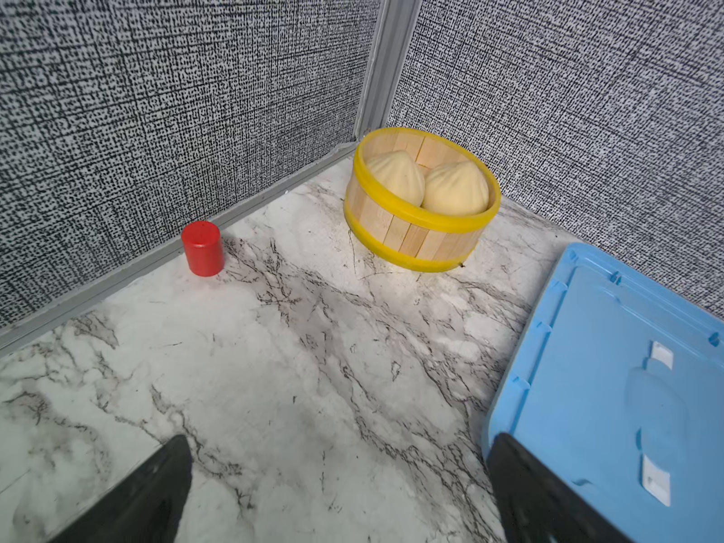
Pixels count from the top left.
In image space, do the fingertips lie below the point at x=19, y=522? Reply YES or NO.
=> NO.
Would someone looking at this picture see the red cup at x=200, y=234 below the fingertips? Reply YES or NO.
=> NO.
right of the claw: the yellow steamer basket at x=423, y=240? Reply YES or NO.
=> YES.
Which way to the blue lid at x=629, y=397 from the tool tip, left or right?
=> Right.
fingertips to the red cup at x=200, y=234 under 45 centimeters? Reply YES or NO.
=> YES.
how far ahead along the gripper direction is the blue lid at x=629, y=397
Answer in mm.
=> Approx. 133 millimeters.
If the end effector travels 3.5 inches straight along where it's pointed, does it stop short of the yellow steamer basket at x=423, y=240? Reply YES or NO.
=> YES.
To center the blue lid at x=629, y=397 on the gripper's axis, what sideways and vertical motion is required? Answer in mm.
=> Right: 261 millimeters, then down: 122 millimeters.
